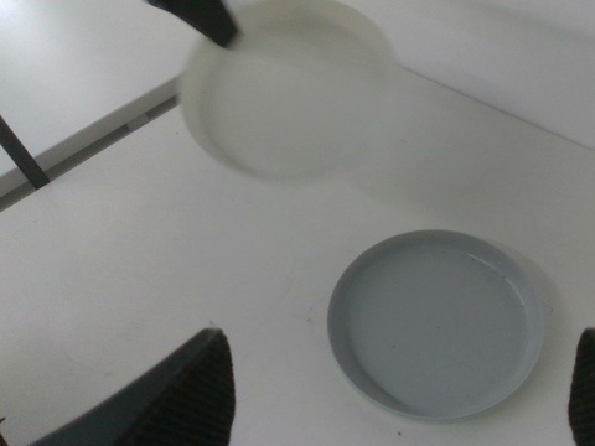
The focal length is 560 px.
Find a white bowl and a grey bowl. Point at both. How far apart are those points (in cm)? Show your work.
White bowl: at (286, 86), depth ≈ 49.0 cm
Grey bowl: at (435, 325), depth ≈ 48.9 cm
Difference in the image plane ≈ 24.6 cm
Depth difference = 49.0 − 48.9 = 0.1 cm
Total distance = √(difference in the image plane² + depth difference²) = √(24.6² + 0.1²) = 24.6 cm
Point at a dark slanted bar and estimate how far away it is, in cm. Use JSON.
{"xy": [6, 136], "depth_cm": 59.0}
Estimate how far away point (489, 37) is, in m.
0.637
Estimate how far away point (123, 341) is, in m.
0.509
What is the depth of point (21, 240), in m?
0.603
